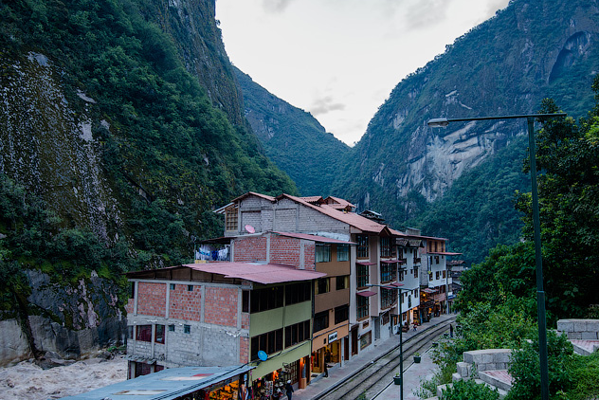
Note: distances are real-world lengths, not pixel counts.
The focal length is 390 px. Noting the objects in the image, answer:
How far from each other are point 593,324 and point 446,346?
665 cm

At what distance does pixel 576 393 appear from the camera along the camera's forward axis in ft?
28.7

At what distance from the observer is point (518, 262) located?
2366cm

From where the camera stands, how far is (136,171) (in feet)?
168

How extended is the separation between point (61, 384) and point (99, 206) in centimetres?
2152

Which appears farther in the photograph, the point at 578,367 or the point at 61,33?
the point at 61,33

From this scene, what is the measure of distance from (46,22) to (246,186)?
110 feet

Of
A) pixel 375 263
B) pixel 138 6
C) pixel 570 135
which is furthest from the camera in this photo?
pixel 138 6

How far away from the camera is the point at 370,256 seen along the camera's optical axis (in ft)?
116

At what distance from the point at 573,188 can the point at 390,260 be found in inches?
810

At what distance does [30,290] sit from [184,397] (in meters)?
24.4

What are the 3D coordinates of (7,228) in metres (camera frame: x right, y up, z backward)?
(-25.06, -2.60, -35.59)

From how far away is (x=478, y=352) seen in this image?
44.0ft

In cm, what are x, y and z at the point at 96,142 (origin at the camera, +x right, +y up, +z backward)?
(-2413, 674, -4897)

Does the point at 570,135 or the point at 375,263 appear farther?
the point at 375,263

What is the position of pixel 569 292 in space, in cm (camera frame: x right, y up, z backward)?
(1332, -458, -1812)

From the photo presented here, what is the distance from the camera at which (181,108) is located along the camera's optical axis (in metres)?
63.9

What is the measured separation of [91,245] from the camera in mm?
39009

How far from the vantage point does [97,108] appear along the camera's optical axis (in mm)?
52468

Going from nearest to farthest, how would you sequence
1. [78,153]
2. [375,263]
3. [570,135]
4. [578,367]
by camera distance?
[578,367] → [570,135] → [375,263] → [78,153]

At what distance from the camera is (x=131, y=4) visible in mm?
67430

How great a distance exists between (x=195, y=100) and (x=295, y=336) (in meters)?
53.6

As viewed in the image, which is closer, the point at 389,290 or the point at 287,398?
the point at 287,398
